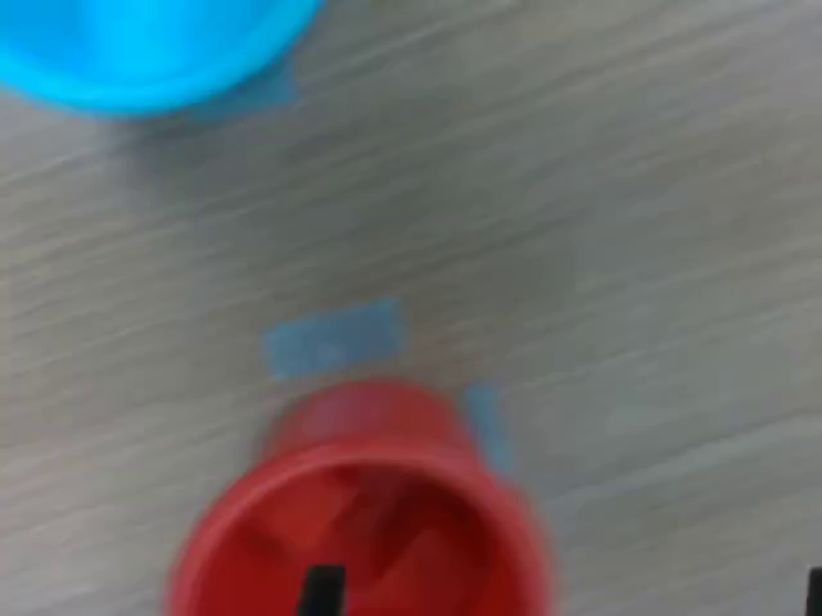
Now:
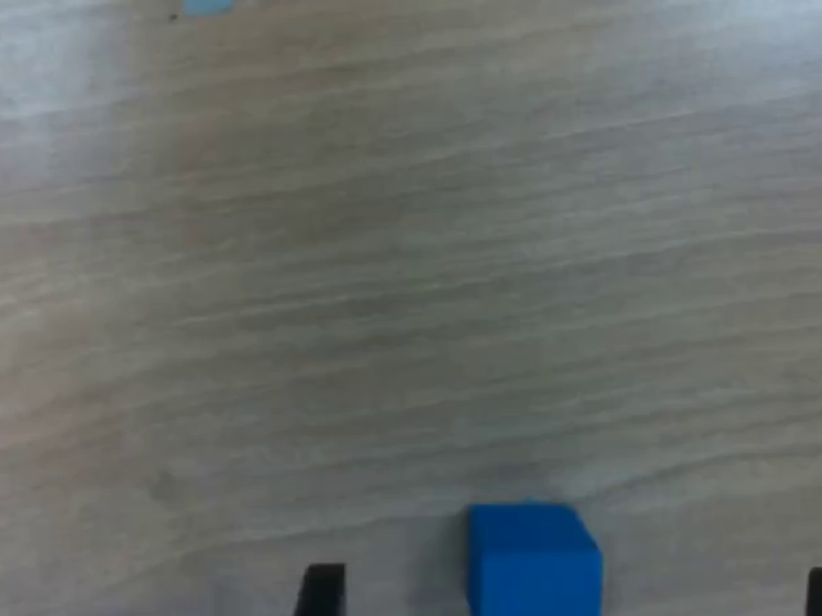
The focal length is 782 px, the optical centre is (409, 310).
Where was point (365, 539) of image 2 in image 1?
out of view
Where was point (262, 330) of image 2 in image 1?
out of view
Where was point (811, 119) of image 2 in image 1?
out of view
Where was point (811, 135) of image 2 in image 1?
out of view
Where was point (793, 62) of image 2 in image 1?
out of view
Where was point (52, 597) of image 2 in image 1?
out of view
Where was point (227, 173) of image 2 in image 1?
out of view
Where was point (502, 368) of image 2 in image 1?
out of view
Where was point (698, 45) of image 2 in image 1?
out of view
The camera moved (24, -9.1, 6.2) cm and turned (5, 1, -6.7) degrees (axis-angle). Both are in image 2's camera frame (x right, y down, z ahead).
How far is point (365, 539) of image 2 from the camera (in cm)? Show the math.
Same point in image 1: out of view, so can't triangulate
Estimated depth: about 19.2 cm
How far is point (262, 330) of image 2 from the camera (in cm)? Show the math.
Same point in image 1: out of view, so can't triangulate
Estimated depth: about 18.4 cm
